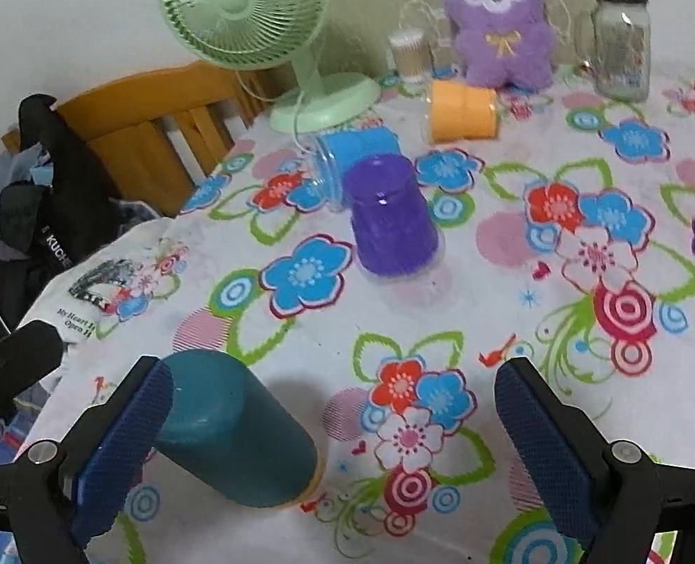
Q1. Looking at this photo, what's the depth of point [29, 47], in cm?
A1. That's 72.2 cm.

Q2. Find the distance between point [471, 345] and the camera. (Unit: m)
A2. About 0.280 m from the camera.

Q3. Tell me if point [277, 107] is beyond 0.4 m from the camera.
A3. Yes

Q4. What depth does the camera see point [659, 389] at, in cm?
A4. Roughly 21.0 cm from the viewpoint.

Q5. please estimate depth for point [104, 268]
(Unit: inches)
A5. About 25.0 in.

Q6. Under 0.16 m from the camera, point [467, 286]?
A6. No

